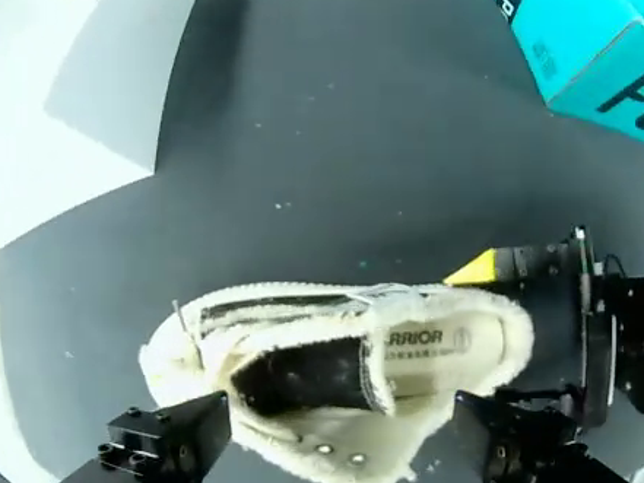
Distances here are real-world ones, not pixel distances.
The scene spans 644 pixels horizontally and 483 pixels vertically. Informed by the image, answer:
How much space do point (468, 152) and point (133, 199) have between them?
0.983 ft

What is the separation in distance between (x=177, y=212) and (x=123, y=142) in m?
0.081

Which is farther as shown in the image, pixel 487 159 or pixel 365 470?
pixel 487 159

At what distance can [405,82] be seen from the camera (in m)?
0.243

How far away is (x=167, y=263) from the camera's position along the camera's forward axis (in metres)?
0.241

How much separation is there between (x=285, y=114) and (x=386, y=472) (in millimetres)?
263

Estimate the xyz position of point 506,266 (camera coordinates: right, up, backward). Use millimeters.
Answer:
(111, -12, -163)

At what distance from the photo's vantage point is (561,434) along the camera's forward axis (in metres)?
0.050

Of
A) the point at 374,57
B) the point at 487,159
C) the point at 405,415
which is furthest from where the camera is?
the point at 374,57

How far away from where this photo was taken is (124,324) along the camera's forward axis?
0.238 m

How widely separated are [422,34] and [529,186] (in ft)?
0.603

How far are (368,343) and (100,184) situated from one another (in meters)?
0.278

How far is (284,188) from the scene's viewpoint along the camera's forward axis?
0.782 ft

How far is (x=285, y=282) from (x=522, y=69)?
0.316 meters

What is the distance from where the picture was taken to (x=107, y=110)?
18.1cm

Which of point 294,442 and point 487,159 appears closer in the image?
point 294,442

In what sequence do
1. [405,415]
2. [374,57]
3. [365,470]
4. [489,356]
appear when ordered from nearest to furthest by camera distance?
[365,470] → [405,415] → [489,356] → [374,57]

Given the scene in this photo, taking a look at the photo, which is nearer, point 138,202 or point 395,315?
point 395,315

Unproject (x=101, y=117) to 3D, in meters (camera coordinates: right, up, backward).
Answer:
(-0.165, 0.101, -0.176)

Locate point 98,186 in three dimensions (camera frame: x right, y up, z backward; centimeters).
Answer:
(-21.6, 6.3, -24.0)

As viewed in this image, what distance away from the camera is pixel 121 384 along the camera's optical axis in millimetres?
231

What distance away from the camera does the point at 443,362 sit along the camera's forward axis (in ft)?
0.597

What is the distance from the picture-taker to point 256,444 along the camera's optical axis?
0.127 meters
